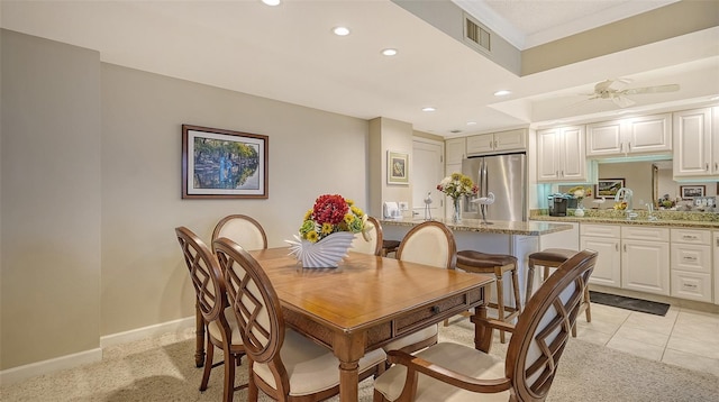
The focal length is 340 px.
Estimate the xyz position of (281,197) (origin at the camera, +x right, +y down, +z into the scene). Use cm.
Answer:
(-83, -4, 364)

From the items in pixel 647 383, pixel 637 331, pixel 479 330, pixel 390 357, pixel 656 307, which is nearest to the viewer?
pixel 390 357

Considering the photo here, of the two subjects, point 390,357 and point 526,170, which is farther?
point 526,170

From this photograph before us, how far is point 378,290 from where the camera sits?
4.92 ft

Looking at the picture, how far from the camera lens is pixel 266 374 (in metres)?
1.37

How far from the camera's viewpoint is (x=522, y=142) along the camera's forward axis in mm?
4797

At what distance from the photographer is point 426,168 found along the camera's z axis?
5453mm

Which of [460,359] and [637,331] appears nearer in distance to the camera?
[460,359]

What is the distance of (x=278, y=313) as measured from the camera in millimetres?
1195

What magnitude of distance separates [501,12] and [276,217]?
8.82ft

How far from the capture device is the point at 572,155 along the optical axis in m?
4.57

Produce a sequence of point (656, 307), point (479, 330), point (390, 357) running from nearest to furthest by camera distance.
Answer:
point (390, 357) → point (479, 330) → point (656, 307)

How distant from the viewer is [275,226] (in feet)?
11.8

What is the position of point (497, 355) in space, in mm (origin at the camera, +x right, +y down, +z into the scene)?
(986, 1107, 2453)

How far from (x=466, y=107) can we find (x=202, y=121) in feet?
9.02

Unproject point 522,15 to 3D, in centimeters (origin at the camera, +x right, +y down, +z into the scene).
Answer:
(120, -136, 251)

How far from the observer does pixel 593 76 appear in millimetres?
2859

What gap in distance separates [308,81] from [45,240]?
87.0 inches

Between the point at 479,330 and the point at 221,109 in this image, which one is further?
the point at 221,109

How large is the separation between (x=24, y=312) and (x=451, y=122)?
15.0ft

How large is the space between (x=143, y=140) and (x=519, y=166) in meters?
4.47

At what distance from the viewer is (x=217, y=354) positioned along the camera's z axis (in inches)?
97.4

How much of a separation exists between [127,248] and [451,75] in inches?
117
